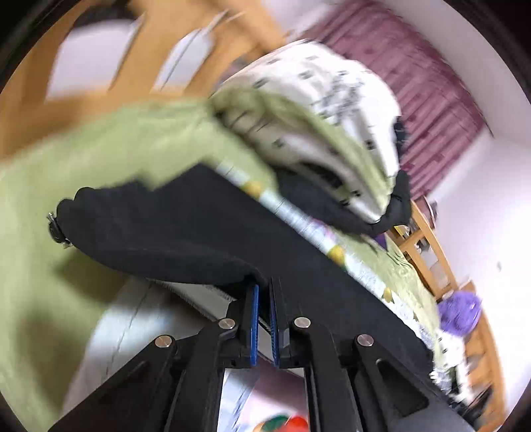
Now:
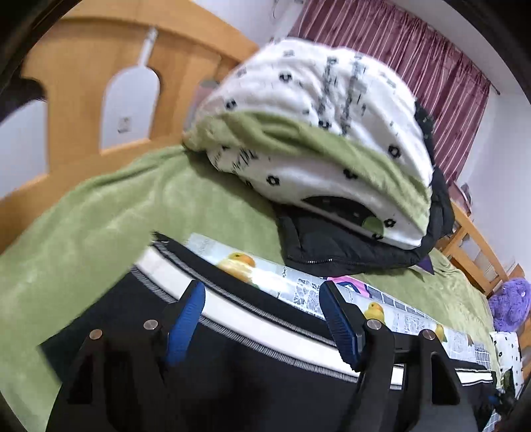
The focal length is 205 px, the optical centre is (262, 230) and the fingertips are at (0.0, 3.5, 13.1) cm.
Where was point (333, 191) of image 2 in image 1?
[318, 162]
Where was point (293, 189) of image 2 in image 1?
[289, 154]
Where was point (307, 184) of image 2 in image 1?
[300, 152]
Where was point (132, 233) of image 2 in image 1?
[172, 154]
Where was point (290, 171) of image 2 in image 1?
[291, 141]
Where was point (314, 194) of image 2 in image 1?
[304, 161]
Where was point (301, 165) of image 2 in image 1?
[300, 139]
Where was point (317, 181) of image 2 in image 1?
[308, 152]
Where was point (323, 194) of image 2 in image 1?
[311, 162]
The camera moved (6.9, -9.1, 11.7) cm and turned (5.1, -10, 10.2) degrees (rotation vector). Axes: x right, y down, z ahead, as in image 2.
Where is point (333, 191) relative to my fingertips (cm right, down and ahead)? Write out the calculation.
Match in image 1: (318, 162)
Lens distortion: too large to triangulate
Estimated depth ≈ 34.3 cm
Right of the camera ≈ 12.5 cm
Down from the camera ≈ -6.9 cm
From the fingertips = (right, down, depth) - fingertips = (12.5, -6.9, 34.3) - (0.0, 3.5, 13.1) = (12.5, -10.4, 21.2) cm
Between the fingers? no
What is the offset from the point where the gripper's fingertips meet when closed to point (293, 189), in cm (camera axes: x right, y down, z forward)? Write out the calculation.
Match in image 1: (289, 154)
Lens distortion: too large to triangulate
Estimated depth ≈ 36.7 cm
Right of the camera ≈ 5.8 cm
Down from the camera ≈ -7.5 cm
From the fingertips = (right, down, depth) - fingertips = (5.8, -7.5, 36.7) - (0.0, 3.5, 13.1) = (5.8, -11.0, 23.6) cm
Between the fingers? no
